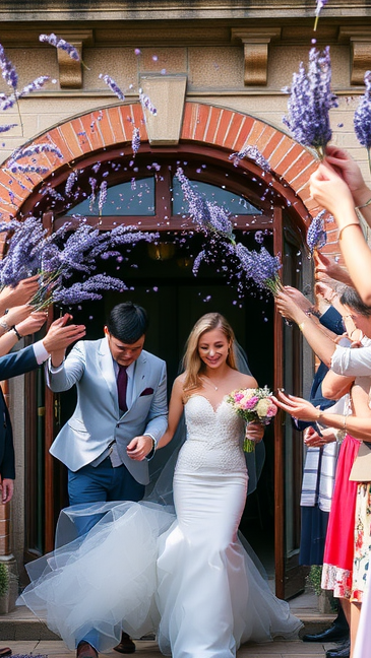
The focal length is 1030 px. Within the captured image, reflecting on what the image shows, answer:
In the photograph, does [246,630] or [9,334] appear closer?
[9,334]

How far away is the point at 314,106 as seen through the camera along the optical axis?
9.16 ft

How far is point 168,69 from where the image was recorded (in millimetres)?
6970

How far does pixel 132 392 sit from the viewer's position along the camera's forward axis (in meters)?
6.32

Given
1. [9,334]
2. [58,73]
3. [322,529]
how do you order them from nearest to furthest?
1. [9,334]
2. [322,529]
3. [58,73]

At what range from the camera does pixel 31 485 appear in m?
7.04

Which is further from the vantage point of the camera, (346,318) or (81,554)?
(81,554)

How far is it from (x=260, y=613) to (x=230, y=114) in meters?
3.25

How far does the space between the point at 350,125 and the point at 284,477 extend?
240cm

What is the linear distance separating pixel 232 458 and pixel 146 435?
0.53 metres

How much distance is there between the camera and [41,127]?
6890 mm

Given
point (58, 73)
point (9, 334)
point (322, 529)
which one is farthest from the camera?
point (58, 73)

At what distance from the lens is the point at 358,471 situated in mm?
4125

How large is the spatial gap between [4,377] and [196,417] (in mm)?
1604

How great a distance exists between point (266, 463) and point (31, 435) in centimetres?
490

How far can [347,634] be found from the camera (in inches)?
242

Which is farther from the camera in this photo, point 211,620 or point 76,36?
point 76,36

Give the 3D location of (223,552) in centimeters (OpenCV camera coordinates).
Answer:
(22, 129, 590)

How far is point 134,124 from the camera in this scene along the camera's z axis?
272 inches

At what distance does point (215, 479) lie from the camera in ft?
20.2

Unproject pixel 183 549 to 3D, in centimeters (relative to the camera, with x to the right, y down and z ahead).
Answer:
(-1, 129, 595)

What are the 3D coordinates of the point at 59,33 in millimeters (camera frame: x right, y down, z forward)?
(-832, -1952, 6847)

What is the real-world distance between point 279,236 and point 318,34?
1.35 metres
